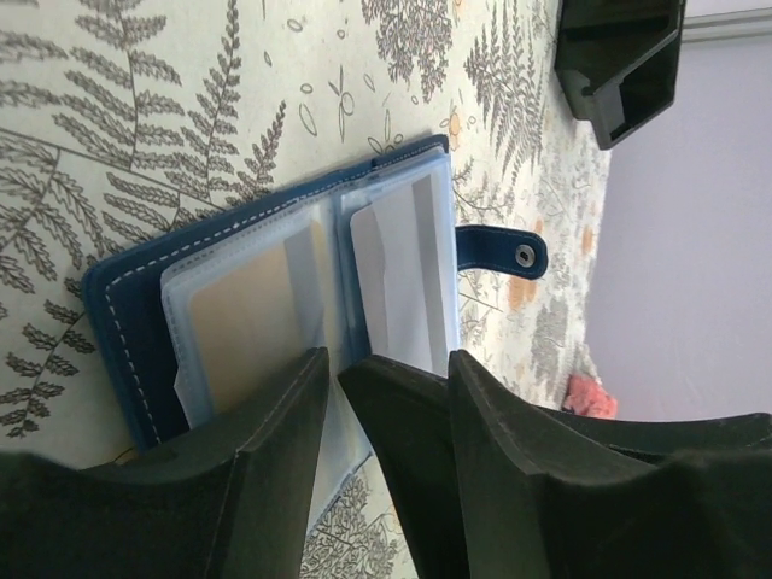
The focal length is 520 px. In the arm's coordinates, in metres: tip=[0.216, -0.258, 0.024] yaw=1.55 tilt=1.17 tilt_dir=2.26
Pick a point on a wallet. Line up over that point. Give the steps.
Wallet: at (320, 268)
Spot straight below the gripper: (320, 346)
Gap right in the image ≈ -0.008 m
Gap up in the image ≈ 0.026 m
Image right, in the arm's axes = (cos(yaw), sin(yaw)) = (cos(1.55), sin(1.55)) = (0.021, 1.000)
Image up, in the arm's axes = (-sin(yaw), cos(yaw)) = (-1.000, 0.021)
Move = gap right × image right + gap up × image up = -0.008 × (0.021, 1.000) + 0.026 × (-1.000, 0.021) = (-0.026, -0.007) m
New position = tip + move = (0.216, -0.258) + (-0.026, -0.007) = (0.190, -0.265) m
Distance to move = √((-0.026)² + (-0.007)²) = 0.027 m
Lined up before moving (within 0.02 m)? 0.027 ≥ 0.02, so no
